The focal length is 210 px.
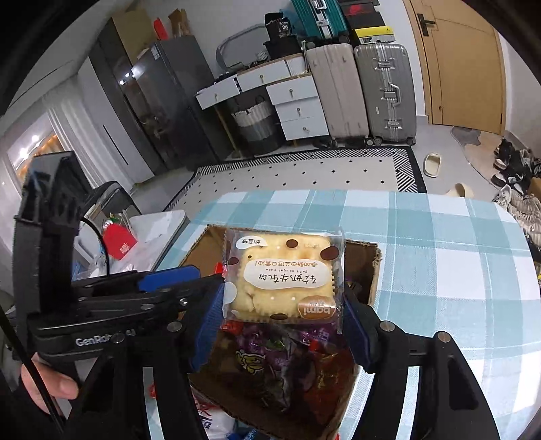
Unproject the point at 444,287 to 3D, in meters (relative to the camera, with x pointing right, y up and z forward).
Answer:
(0.223, -0.072, 0.206)

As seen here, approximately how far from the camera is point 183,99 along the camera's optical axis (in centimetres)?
158.8

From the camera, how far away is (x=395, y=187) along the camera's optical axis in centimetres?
109.1

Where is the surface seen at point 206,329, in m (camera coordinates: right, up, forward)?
(-0.032, -0.042, 0.081)

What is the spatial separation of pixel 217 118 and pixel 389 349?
236.2cm

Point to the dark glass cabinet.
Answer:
[152,85]

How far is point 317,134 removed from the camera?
1578 mm

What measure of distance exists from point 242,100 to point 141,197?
6.859 ft

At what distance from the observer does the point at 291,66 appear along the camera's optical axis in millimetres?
1190

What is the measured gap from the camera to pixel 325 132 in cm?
153.9

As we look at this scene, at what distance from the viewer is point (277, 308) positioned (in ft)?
0.385

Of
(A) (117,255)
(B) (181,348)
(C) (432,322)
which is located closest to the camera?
(B) (181,348)

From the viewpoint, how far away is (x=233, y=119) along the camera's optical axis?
1.824 metres

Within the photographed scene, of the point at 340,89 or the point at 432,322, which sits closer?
the point at 432,322

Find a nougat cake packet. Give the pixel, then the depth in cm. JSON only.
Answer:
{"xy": [284, 274], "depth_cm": 13.1}

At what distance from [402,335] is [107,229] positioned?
102.2 centimetres

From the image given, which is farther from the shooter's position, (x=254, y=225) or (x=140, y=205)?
(x=140, y=205)

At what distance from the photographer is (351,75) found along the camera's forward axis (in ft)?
3.553

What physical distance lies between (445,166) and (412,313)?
4.658ft

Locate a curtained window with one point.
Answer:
[30, 149]
